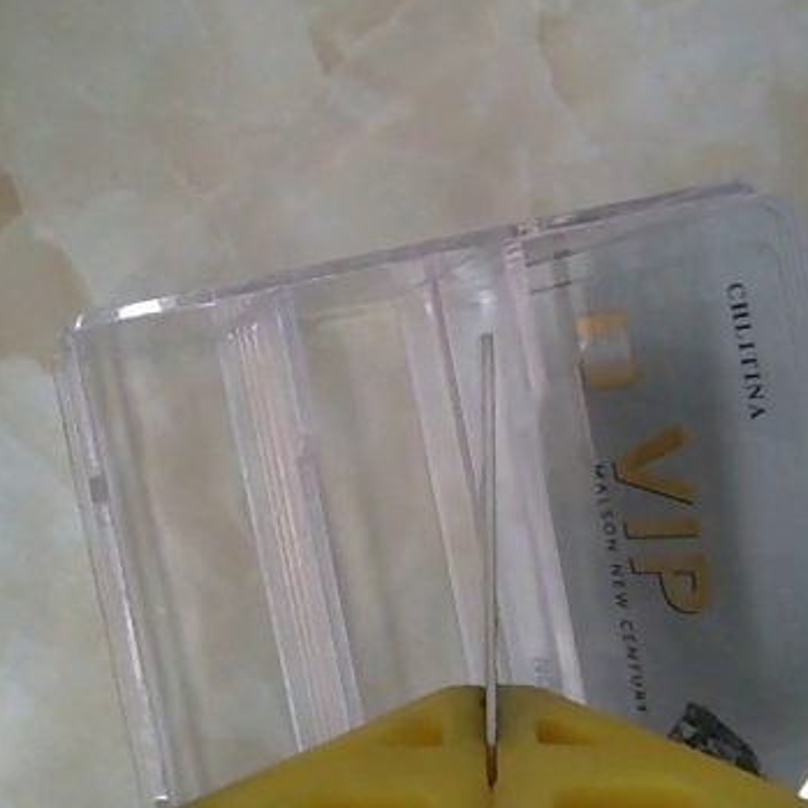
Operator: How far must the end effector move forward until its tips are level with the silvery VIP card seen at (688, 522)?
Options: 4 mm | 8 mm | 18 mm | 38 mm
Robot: 38 mm
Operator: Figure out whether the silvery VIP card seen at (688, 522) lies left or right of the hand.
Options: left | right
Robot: right
